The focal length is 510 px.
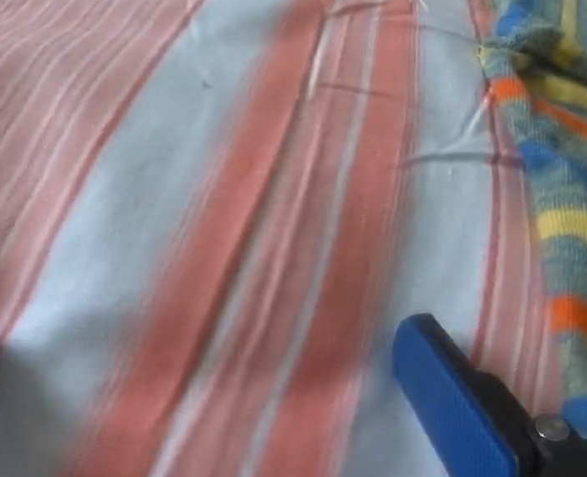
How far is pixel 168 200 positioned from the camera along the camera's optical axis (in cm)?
11.8

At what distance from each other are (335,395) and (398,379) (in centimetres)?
1.4

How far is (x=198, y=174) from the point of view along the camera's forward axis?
0.407ft

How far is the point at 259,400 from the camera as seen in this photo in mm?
99

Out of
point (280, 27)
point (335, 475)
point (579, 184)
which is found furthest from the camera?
point (280, 27)

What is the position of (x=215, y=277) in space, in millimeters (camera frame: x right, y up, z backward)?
(-17, -9, -111)

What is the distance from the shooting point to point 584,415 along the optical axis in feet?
0.33

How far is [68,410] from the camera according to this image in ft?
0.29

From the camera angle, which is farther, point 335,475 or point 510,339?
point 510,339

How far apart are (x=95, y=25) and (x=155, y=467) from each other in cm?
13.3

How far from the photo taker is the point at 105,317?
101 mm

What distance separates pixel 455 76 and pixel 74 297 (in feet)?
0.46

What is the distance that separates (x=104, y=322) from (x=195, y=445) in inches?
1.25

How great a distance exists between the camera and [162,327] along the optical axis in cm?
10.3

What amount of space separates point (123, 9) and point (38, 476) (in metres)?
0.14

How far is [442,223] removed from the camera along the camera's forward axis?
0.430ft

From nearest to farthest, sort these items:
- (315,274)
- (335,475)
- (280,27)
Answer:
(335,475)
(315,274)
(280,27)

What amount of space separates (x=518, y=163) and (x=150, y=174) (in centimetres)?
11.0

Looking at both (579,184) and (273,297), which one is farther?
(579,184)

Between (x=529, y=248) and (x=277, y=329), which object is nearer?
(x=277, y=329)

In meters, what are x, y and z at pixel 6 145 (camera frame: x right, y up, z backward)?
(-0.074, 0.023, -0.116)

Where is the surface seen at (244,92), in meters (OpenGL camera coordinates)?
(-0.013, 0.042, -0.142)

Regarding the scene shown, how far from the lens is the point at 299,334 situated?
0.11 meters
